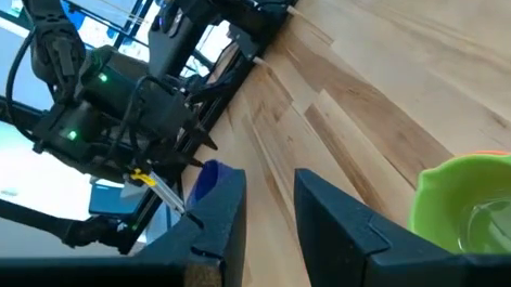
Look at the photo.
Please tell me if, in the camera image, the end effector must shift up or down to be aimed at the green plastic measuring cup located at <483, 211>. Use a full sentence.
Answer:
In the camera picture, the jaws need to travel toward the green plastic measuring cup located at <483, 211> by going down.
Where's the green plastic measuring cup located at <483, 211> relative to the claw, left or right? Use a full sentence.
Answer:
To line up with the green plastic measuring cup located at <483, 211>, the gripper must shift right.
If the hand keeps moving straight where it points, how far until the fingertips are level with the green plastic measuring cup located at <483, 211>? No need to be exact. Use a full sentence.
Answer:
The forward distance from the fingertips along the approach axis to the green plastic measuring cup located at <483, 211> is 112 millimeters.
